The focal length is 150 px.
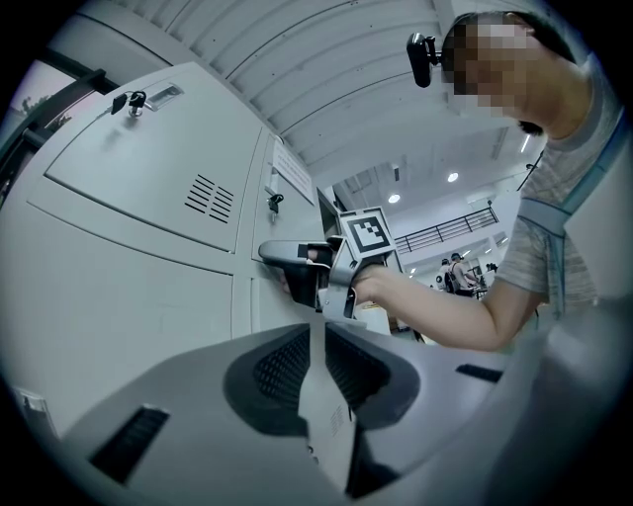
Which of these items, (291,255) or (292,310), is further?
(292,310)

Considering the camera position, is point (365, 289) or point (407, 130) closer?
point (365, 289)

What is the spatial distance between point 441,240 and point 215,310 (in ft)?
22.650

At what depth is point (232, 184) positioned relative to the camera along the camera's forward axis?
0.229 meters

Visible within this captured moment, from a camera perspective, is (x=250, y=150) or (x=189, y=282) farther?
(x=250, y=150)

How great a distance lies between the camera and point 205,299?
0.474ft

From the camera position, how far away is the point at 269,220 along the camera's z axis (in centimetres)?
29.4

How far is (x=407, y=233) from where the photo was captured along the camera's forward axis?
5.586 m

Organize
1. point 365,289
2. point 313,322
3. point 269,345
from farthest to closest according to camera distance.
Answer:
point 313,322 → point 365,289 → point 269,345

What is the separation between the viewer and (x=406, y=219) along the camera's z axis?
565.0 centimetres

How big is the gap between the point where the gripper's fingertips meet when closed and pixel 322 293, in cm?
8.9

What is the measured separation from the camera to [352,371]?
2.97 inches

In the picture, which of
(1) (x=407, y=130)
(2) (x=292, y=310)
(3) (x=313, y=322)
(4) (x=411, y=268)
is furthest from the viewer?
(4) (x=411, y=268)

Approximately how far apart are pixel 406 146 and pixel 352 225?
1676 millimetres

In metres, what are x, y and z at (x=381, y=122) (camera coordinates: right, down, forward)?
(0.647, -1.341, 1.164)

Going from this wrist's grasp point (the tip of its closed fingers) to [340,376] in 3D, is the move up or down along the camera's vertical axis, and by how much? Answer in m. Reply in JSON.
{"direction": "down", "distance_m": 0.033}

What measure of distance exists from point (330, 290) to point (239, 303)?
4.89 inches

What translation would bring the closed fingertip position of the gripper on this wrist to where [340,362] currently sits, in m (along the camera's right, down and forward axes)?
(0.008, 0.021, -0.022)

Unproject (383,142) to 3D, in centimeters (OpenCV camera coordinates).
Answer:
(68.5, -116.0, 128.2)

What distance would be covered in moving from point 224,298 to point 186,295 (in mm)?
47

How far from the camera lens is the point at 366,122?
1173 millimetres

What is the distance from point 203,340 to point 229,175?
0.841ft

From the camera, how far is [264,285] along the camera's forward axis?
0.761 feet

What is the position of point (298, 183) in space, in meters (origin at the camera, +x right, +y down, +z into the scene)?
(-0.064, -0.232, 0.465)

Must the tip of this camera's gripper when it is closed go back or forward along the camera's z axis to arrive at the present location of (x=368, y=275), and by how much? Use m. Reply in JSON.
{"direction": "forward", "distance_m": 0.093}

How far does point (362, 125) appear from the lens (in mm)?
1208

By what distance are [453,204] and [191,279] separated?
24.433ft
